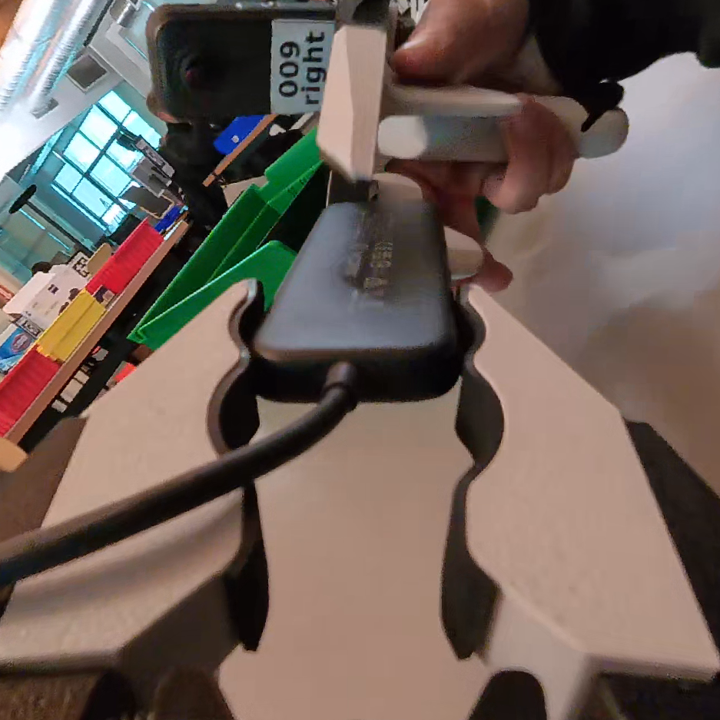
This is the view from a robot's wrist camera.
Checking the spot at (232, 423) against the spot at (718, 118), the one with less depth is the spot at (232, 423).
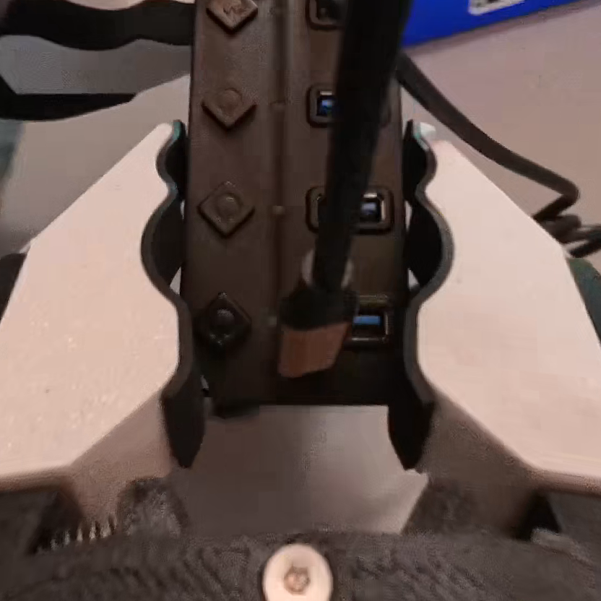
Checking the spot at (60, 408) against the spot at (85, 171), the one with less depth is the spot at (60, 408).
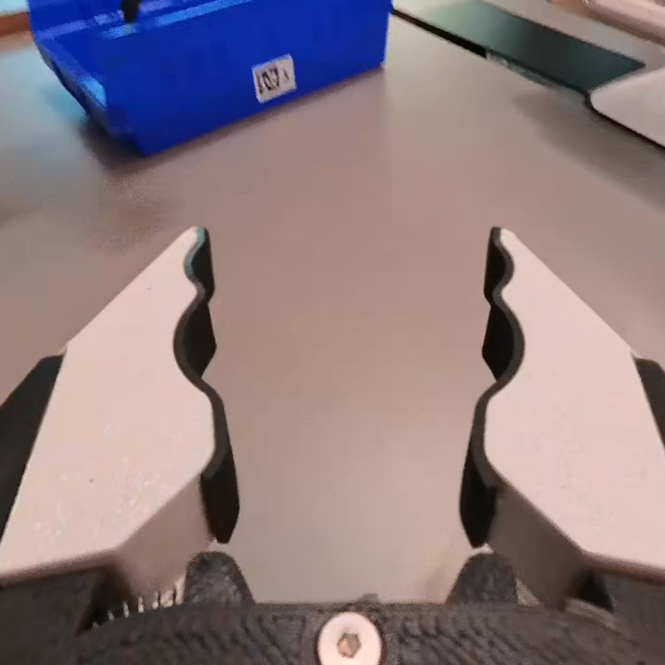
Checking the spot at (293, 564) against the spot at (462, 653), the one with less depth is the spot at (462, 653).
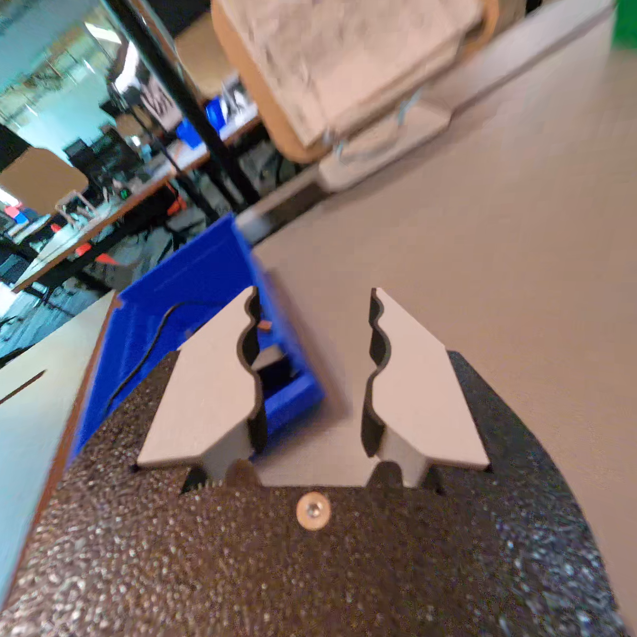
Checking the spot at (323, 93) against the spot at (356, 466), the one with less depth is the spot at (356, 466).
